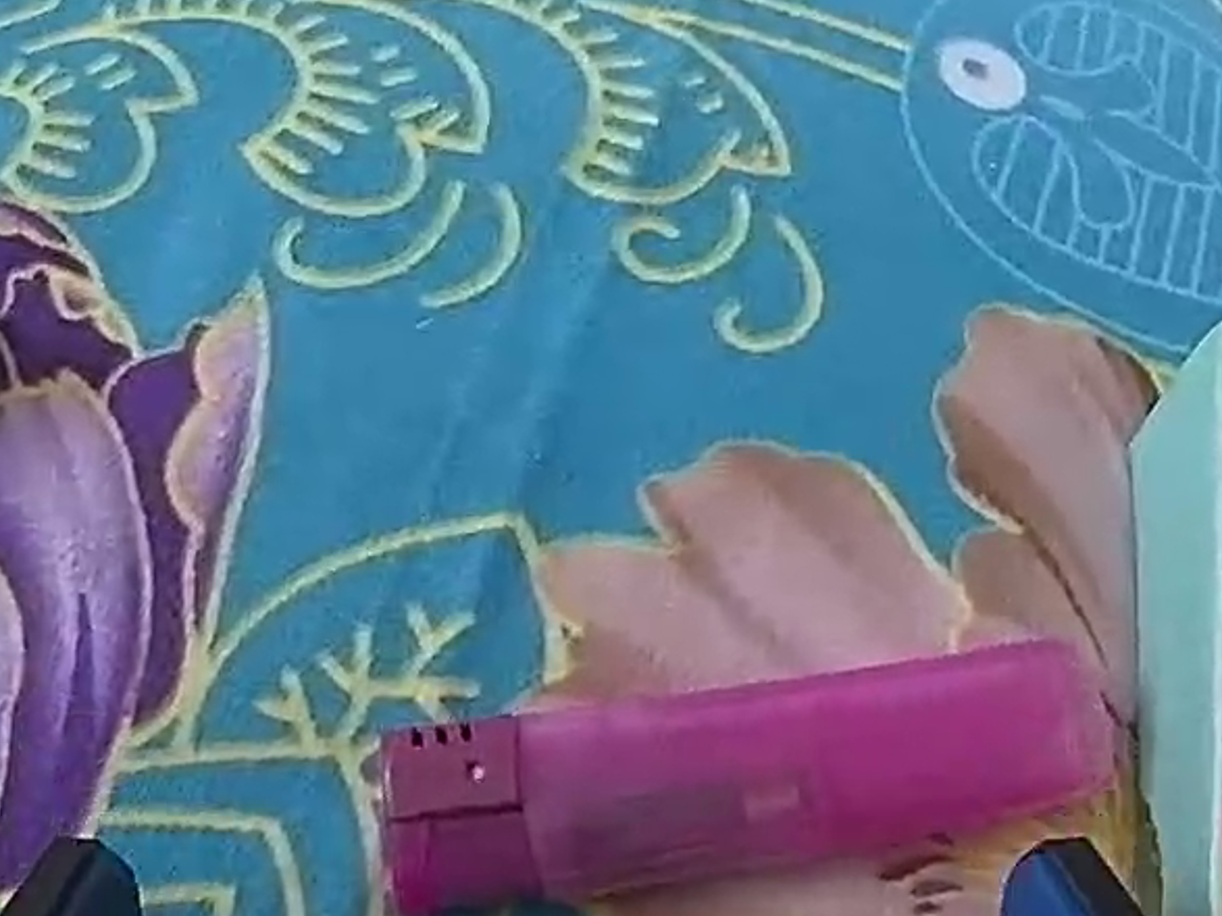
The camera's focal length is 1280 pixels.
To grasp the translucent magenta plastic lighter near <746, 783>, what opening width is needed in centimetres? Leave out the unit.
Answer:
2.0
